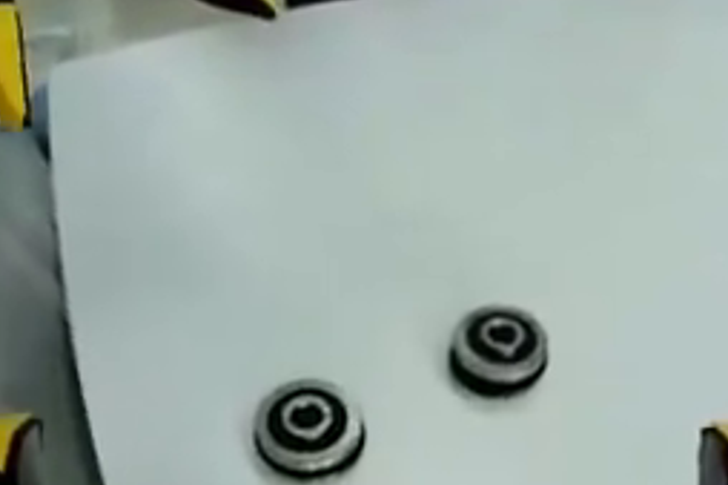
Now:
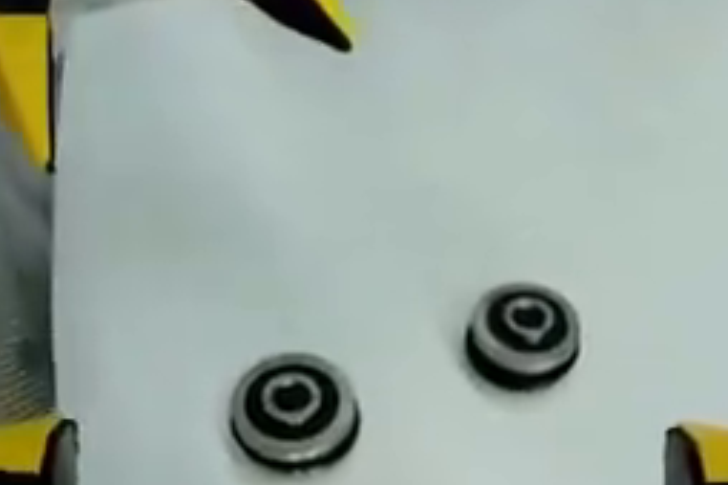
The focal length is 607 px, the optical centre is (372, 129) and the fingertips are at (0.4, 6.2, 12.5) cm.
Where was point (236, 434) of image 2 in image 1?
[260, 449]
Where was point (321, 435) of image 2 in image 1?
[334, 447]
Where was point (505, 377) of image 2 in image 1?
[485, 386]
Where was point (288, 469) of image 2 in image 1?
[306, 477]
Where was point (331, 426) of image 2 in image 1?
[341, 439]
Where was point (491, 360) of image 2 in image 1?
[472, 373]
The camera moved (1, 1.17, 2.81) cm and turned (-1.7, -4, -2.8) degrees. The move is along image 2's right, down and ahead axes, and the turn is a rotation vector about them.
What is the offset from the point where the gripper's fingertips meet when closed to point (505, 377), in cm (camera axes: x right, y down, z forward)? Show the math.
In image 1: (485, 386)
Lens distortion: too large to triangulate
Depth ~ 20.2 cm
Right of the camera ~ 4.8 cm
Down from the camera ~ 8.9 cm
Offset = (right, down, depth) - fingertips = (4.8, 8.9, 20.2) - (0.4, 6.2, 12.5) = (4.4, 2.7, 7.7) cm
If I closed now, would that point be between the fingertips? no
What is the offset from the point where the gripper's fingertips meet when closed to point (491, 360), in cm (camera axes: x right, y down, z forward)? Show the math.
In image 1: (472, 373)
Lens distortion: too large to triangulate
Depth ~ 20.3 cm
Right of the camera ~ 4.3 cm
Down from the camera ~ 8.2 cm
Offset = (right, down, depth) - fingertips = (4.3, 8.2, 20.3) - (0.4, 6.2, 12.5) = (3.9, 2.0, 7.8) cm
If I closed now, would that point be between the fingertips? no
